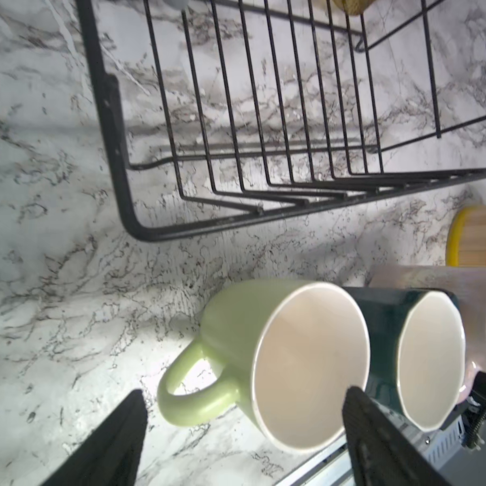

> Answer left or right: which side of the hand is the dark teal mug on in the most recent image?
right
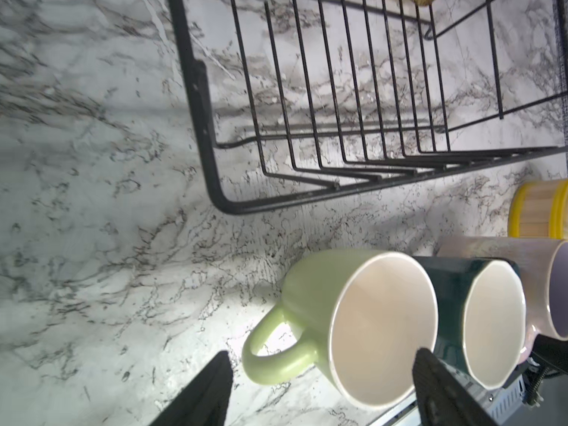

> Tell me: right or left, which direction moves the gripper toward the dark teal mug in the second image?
right
